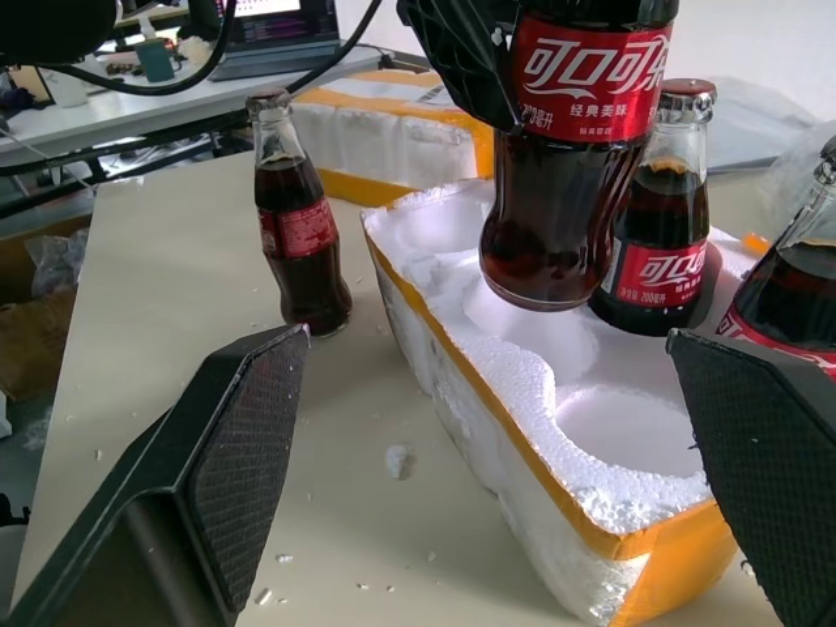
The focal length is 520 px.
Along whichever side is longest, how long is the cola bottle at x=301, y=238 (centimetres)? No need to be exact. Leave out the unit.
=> 17
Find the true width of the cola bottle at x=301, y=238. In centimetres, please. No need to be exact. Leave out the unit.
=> 5
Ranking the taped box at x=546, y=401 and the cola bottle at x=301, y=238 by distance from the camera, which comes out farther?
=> cola bottle
